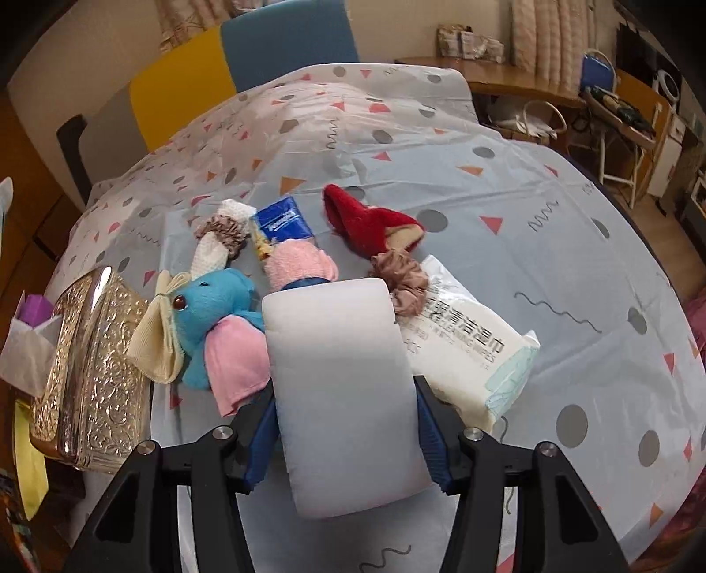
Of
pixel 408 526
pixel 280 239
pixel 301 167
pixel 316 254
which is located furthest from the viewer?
pixel 301 167

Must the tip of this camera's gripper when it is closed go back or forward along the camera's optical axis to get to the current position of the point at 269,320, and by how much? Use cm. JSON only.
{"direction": "back", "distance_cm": 1.9}

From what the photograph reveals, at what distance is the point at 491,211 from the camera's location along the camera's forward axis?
23.8 centimetres

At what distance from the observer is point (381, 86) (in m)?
0.448

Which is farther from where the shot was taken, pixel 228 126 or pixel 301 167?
pixel 228 126

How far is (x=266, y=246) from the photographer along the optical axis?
232 mm

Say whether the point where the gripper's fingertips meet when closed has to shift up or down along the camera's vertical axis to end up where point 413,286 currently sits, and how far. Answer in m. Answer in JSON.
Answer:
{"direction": "up", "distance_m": 0.050}

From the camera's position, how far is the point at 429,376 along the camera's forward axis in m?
0.142

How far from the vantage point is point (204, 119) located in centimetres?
57.7

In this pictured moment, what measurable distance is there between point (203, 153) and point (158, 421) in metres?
0.581

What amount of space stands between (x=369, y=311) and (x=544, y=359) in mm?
144

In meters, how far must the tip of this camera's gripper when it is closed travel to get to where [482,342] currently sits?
0.078

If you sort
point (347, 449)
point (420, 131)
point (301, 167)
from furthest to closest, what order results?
1. point (420, 131)
2. point (301, 167)
3. point (347, 449)

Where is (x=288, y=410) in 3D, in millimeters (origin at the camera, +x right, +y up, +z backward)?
(-23, -40, -99)

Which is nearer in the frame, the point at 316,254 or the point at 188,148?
the point at 316,254

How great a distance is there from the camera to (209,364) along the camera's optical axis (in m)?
0.171

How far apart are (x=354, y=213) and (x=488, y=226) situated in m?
0.132

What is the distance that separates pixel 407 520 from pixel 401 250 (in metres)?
0.177

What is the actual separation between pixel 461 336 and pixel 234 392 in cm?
14.6

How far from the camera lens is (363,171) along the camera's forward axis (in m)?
0.300

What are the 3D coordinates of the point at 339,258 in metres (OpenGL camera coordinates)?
(-0.006, 0.044, -0.240)

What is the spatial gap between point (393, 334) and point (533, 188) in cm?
28.4

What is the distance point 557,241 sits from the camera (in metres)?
0.204

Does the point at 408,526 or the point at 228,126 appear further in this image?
the point at 228,126

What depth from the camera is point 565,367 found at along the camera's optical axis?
15.0 centimetres

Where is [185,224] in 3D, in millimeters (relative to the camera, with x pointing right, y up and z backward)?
(-230, 118, -323)

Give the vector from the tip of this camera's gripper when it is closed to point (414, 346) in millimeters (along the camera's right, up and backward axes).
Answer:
(38, 14, -24)
